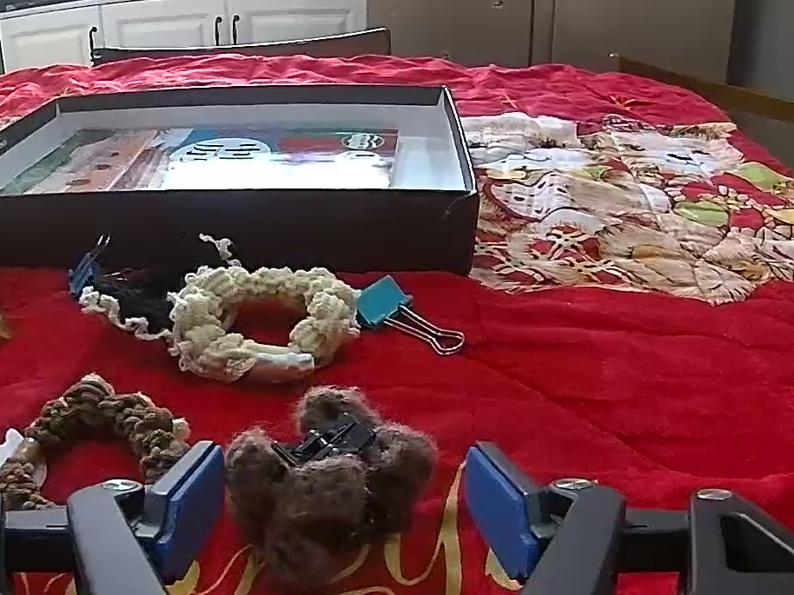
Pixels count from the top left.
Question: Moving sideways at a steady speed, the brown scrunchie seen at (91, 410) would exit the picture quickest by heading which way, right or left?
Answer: left

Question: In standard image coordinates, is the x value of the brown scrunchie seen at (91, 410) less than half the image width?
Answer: yes

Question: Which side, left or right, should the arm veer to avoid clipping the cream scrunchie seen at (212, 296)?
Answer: right

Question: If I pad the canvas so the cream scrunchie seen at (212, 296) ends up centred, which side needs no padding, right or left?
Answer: right

